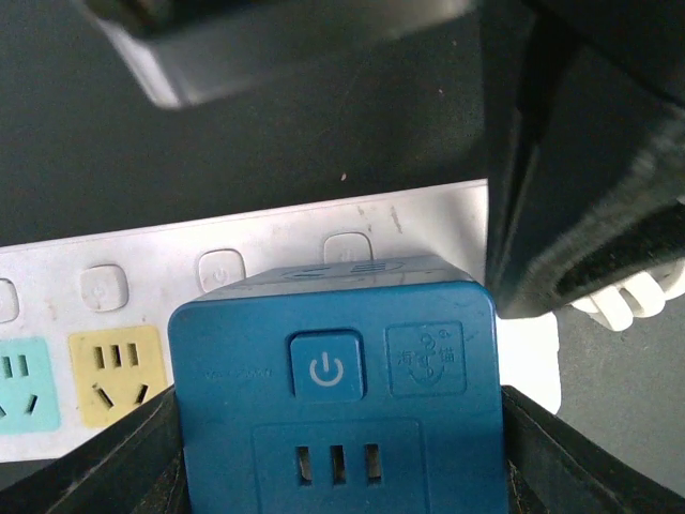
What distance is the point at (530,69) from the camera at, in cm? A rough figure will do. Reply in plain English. Along the camera's viewing axis, the point at (530,69) is 7 cm out.
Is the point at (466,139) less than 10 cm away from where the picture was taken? Nope.
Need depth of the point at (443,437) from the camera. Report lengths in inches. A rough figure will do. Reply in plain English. In this image, the depth of the point at (443,437) is roughly 3 in.
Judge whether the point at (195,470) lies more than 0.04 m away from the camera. Yep.
